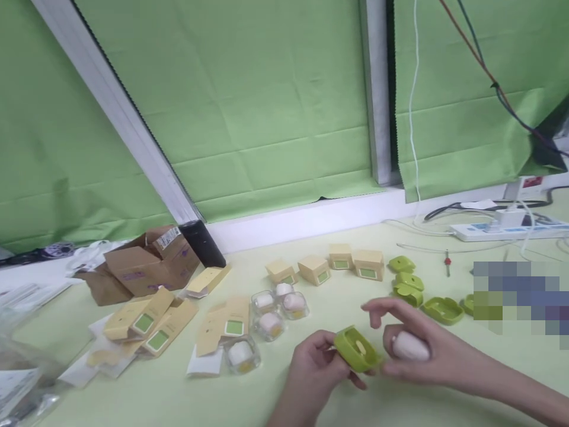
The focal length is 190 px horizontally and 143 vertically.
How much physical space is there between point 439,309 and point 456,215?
49.2cm

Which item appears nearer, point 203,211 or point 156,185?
point 156,185

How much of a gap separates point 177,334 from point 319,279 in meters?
0.333

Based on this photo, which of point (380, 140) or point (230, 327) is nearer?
point (230, 327)

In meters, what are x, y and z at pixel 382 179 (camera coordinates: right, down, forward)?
(0.359, -0.166, 0.712)

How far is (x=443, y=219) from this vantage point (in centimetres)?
65.6

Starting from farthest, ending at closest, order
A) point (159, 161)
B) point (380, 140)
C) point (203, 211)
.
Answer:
point (203, 211), point (380, 140), point (159, 161)

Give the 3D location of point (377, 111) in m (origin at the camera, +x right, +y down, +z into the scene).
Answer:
(0.289, -0.424, 0.601)

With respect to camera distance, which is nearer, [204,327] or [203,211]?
[204,327]

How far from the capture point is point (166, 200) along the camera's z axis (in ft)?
2.094

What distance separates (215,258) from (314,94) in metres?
0.713

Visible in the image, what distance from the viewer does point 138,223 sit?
74.7cm

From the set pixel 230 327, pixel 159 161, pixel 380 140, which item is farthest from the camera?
pixel 380 140

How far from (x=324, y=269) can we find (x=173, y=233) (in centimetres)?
45.6

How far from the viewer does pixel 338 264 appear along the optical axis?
1.601ft

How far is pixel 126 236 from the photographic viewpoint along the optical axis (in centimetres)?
78.4

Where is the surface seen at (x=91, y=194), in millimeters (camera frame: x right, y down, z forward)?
(-697, -92, 651)

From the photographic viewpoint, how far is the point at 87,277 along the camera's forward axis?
1.614 ft

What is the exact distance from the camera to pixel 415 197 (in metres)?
0.685

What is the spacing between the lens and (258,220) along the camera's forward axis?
66.5 cm

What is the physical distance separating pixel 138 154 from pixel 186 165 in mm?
138

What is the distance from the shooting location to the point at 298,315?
375 mm

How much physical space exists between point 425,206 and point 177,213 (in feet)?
2.915
